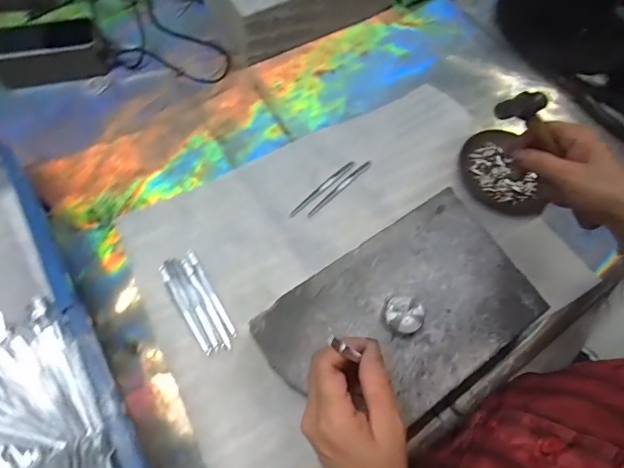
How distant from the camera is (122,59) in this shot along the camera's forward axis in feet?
1.90

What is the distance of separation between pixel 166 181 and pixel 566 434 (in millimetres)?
442

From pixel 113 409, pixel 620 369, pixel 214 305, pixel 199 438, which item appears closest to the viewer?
pixel 620 369

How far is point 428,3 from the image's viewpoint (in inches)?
24.37

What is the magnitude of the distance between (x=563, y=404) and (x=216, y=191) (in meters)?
0.38

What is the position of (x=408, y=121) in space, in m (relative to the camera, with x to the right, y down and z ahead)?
(0.124, -0.144, 0.537)

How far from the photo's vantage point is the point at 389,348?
369 mm

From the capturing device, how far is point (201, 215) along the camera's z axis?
471 mm

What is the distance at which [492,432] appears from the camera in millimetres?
306

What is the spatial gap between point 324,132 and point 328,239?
5.88 inches

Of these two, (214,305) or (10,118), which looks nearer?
(214,305)

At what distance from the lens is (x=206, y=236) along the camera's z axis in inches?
18.31

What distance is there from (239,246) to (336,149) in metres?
0.17

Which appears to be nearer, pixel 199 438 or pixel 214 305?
pixel 199 438

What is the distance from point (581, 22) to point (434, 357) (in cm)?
47.5

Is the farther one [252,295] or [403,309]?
[252,295]

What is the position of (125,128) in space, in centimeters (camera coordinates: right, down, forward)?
(-23.6, -13.3, 52.9)

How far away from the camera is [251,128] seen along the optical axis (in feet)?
1.71

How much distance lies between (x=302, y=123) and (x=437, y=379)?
0.34m

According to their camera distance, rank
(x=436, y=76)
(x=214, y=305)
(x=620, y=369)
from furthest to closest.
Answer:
(x=436, y=76), (x=214, y=305), (x=620, y=369)

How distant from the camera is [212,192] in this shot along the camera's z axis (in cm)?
47.4

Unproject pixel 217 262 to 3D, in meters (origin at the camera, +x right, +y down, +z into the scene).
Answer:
(-0.103, 0.031, 0.456)

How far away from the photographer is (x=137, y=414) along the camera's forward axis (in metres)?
0.39
